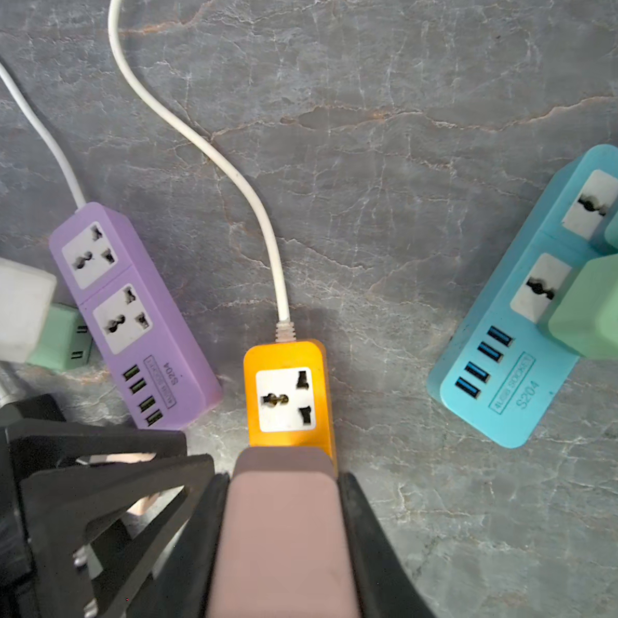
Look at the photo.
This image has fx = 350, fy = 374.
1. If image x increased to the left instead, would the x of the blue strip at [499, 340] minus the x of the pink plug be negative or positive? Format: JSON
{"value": "negative"}
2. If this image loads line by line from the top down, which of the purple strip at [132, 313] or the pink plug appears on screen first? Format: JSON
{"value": "the purple strip"}
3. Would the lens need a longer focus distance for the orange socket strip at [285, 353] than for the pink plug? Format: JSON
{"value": "yes"}
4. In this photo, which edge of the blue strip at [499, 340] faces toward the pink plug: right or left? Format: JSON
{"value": "left"}
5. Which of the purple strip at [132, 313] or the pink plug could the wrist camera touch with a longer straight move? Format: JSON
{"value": "the purple strip"}
